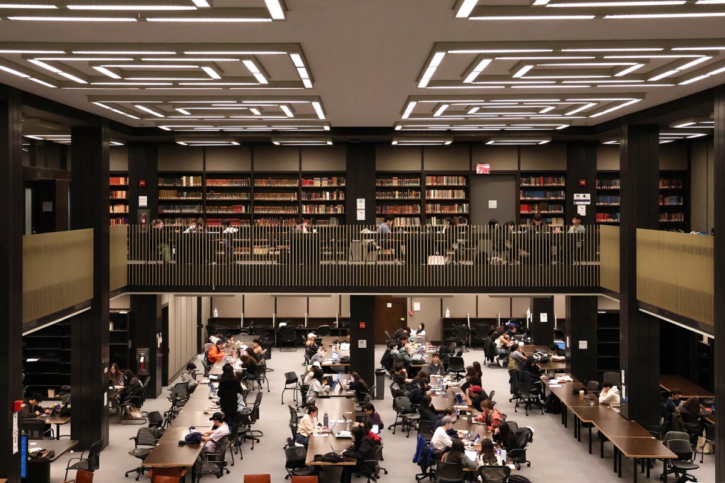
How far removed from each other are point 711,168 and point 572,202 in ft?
11.5

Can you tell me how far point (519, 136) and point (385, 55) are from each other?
27.6ft

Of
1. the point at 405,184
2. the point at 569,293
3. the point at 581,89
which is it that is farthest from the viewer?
the point at 405,184

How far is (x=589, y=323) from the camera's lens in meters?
16.7

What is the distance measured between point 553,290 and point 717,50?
25.0 ft

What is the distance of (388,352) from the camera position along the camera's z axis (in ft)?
57.9

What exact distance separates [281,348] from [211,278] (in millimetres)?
8601

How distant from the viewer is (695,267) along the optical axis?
10.4 meters

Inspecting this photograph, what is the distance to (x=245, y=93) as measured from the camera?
10.3 m

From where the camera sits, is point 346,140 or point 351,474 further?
point 346,140

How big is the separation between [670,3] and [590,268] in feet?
30.5

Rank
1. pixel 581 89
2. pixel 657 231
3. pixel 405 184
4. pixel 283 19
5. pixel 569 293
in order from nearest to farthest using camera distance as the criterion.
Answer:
1. pixel 283 19
2. pixel 581 89
3. pixel 657 231
4. pixel 569 293
5. pixel 405 184

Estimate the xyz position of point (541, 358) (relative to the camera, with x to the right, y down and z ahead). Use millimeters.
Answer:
(4598, 3011, 17438)

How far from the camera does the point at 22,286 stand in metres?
9.74

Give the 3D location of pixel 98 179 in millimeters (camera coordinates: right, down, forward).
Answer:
(-5082, -1193, 13047)

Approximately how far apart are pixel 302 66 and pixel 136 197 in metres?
10.3

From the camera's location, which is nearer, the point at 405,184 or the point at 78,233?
the point at 78,233

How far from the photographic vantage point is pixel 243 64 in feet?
27.3

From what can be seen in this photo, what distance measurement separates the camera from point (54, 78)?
9.21m

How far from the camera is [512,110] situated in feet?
39.4

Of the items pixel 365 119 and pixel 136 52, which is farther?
pixel 365 119

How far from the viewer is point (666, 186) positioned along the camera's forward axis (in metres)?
18.1

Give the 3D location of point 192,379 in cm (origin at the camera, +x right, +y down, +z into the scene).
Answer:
(-387, 314, 1539)
